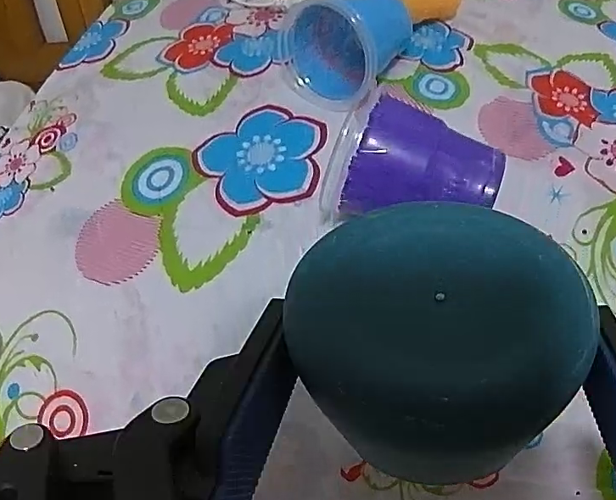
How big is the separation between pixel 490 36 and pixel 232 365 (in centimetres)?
40.1

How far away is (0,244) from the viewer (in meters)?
0.300

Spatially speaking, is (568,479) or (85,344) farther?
(85,344)

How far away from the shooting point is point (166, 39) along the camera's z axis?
0.424 meters

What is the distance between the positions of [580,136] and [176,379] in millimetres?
297

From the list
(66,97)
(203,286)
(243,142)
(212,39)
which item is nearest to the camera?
(203,286)

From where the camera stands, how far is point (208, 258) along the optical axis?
0.286m

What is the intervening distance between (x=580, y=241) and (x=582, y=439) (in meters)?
0.119

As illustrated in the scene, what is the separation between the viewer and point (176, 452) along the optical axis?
0.080 meters

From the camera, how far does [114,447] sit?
0.079 m

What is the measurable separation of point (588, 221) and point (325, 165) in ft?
0.542

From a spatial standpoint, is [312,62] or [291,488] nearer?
[291,488]

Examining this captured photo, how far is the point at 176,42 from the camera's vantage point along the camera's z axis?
1.371ft

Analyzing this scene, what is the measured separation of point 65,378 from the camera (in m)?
0.247

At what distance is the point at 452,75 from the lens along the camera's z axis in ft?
1.206

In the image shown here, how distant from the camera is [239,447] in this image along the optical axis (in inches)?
3.32

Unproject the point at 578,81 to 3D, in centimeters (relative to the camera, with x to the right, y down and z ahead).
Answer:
(20.9, -13.0, 35.2)

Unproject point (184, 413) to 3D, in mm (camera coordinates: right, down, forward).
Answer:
(-22, 28, 86)

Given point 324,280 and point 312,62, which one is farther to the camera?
point 312,62

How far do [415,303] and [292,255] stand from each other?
19.1cm

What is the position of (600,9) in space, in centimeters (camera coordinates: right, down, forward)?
(29.3, -24.6, 43.2)

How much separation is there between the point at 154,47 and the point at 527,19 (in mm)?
342

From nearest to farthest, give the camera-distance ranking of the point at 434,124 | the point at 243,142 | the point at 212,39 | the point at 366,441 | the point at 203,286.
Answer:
the point at 366,441 < the point at 434,124 < the point at 203,286 < the point at 243,142 < the point at 212,39
